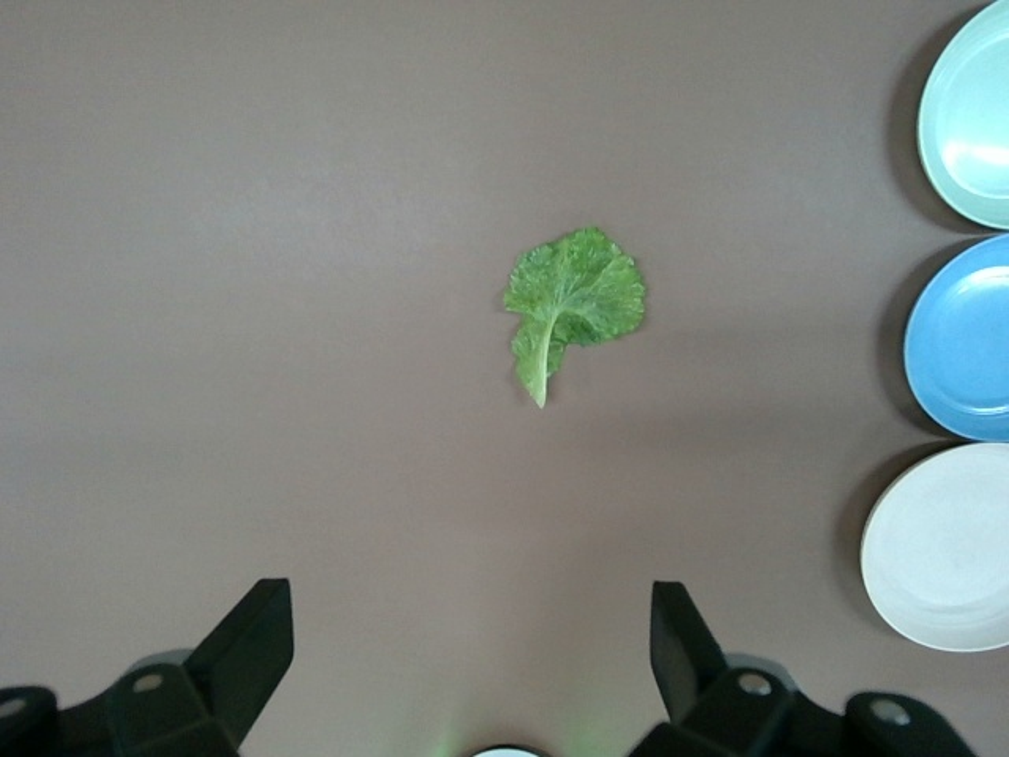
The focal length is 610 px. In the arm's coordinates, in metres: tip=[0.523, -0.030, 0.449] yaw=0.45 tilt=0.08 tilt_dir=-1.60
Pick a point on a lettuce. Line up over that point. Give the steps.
Lettuce: pixel (576, 290)
Spot straight below the gripper: (516, 375)
Error right in the image ≈ 0.057 m
Error up in the image ≈ 0.082 m
Image right, in the arm's axes = (cos(yaw), sin(yaw)) = (cos(0.45), sin(0.45)) = (0.900, 0.435)
Image up, in the arm's axes = (-sin(yaw), cos(yaw)) = (-0.435, 0.900)
Move = error right × image right + error up × image up = 0.057 × (0.900, 0.435) + 0.082 × (-0.435, 0.900) = (0.016, 0.099) m
Goal = tip + move = (0.523, -0.030) + (0.016, 0.099) = (0.539, 0.069) m
Length of the move = √(0.016² + 0.099²) = 0.100 m
Lined up before moving (within 0.02 m)? 0.100 ≥ 0.02, so no
